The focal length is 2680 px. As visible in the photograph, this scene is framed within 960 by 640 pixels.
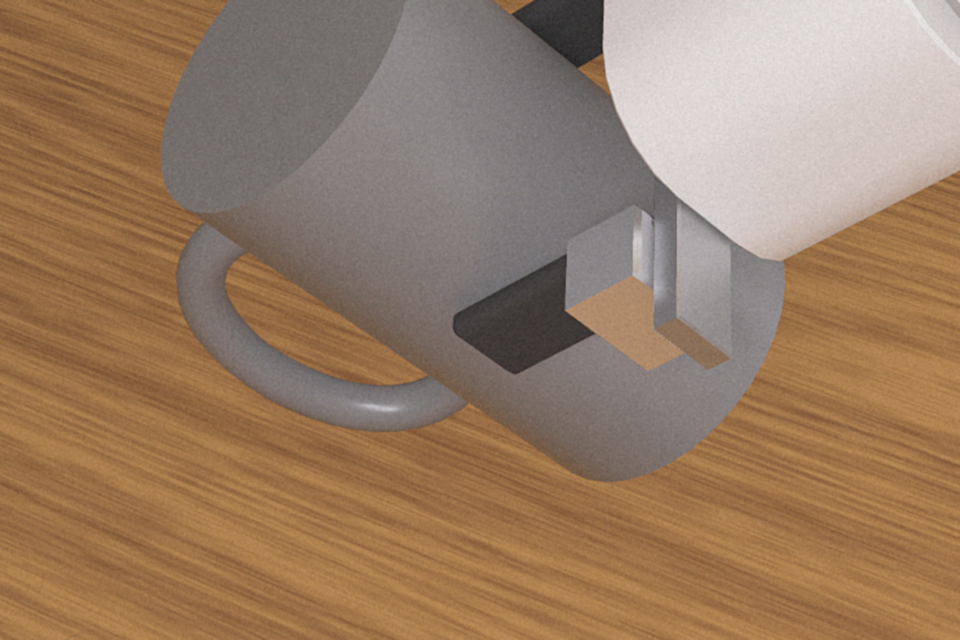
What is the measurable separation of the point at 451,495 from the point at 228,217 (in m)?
0.49

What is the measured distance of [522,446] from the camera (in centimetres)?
97.8

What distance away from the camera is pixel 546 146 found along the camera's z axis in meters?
0.49

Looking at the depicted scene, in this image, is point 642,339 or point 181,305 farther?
point 181,305

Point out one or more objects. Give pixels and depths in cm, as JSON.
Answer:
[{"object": "mug", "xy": [428, 219], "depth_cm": 47.8}]

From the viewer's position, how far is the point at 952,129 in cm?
44.6

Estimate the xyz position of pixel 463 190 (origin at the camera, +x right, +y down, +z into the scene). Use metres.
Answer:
(-0.003, -0.023, 0.478)

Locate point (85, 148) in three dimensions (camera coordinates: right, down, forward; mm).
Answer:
(-167, -72, 1132)

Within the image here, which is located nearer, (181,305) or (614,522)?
(181,305)

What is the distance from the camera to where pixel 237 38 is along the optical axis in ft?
1.66

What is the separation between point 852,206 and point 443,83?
2.94 inches

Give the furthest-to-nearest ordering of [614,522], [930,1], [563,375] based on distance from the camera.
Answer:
[614,522] > [563,375] > [930,1]

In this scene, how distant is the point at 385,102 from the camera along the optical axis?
465 mm

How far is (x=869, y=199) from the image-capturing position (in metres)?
0.46

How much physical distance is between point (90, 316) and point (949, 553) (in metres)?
0.34

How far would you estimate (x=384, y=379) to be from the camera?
1.01 meters

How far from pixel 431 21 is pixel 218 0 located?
0.77m

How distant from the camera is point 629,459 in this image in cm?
52.7
